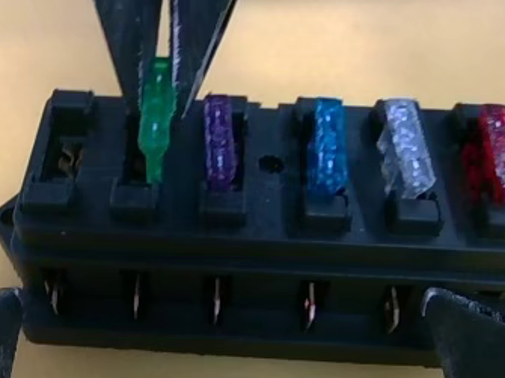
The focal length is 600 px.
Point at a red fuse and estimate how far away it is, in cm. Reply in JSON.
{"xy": [501, 170], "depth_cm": 9.9}
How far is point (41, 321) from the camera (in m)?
0.12
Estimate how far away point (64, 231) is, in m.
0.10
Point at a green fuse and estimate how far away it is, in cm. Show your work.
Position in the image: (159, 103)
Edges: (150, 183), (163, 57)
Apparent span = √((163 - 150)² + (183 - 57)²) = 127 px
True span ≈ 2.1 cm
Distance = focal length · true span / apparent span = 600 · 2.1 / 127 = 9.9 cm
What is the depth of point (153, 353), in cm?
12.0
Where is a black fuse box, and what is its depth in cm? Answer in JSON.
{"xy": [172, 265], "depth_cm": 10.5}
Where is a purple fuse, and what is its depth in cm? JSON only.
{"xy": [219, 119], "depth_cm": 10.6}
